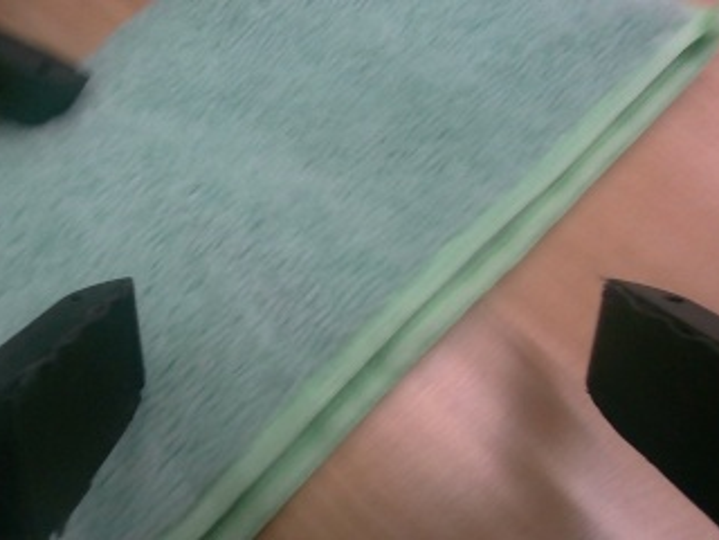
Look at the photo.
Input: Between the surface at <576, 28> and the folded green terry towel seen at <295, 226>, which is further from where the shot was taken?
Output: The surface at <576, 28> is deeper.
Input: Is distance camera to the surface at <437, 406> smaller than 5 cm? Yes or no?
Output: No.
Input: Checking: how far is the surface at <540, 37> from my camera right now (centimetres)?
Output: That's 14.5 cm.
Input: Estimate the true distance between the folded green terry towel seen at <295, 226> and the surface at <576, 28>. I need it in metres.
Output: The distance is about 0.101 m.
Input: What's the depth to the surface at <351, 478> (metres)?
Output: About 0.104 m.
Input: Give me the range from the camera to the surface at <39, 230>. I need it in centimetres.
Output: That's 12.4 cm.
